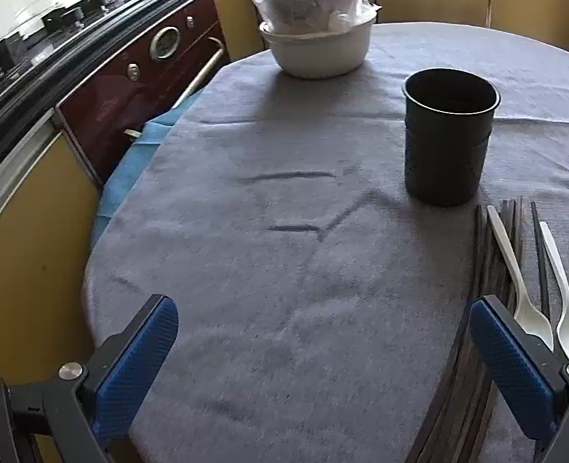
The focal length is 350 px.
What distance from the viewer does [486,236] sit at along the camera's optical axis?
0.26 metres

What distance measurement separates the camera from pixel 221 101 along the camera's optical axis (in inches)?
19.46

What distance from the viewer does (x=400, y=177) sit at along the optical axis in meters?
0.32

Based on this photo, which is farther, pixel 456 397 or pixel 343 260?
pixel 343 260

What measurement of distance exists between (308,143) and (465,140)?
19.2 cm

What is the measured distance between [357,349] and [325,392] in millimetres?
38

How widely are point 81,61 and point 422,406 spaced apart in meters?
0.52

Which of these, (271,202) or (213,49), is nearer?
(271,202)

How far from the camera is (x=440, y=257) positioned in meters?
0.26

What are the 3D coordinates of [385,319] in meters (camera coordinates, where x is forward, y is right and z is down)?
(0.237, 0.071, 0.065)

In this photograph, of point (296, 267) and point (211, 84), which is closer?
point (296, 267)

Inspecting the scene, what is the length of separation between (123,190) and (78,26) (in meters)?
0.38

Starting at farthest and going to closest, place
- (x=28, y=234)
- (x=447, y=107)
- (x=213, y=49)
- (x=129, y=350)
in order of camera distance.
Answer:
(x=213, y=49) → (x=28, y=234) → (x=447, y=107) → (x=129, y=350)

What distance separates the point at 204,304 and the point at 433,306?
180 millimetres

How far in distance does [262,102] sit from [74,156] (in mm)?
272

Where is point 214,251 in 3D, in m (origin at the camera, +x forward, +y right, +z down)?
(0.311, -0.064, 0.019)

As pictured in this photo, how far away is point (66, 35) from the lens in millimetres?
438

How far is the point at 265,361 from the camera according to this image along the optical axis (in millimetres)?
236

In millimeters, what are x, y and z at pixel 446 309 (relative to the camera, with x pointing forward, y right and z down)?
(228, 117, 59)

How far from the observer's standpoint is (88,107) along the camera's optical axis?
388 mm

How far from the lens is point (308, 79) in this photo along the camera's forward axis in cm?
48.7

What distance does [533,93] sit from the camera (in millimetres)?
369

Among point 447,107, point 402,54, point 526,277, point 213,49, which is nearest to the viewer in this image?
point 526,277
